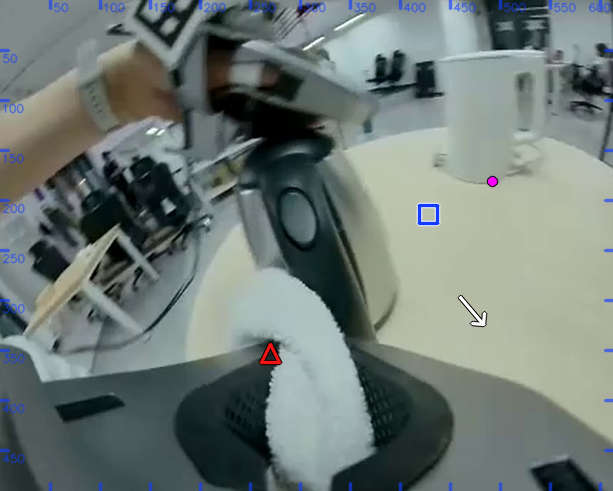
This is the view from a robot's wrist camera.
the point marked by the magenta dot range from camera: 32.7 centimetres
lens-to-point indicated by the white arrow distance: 18.6 centimetres
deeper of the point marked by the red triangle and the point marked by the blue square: the point marked by the blue square
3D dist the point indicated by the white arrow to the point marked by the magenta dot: 30.7 centimetres
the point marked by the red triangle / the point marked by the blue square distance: 35.8 centimetres
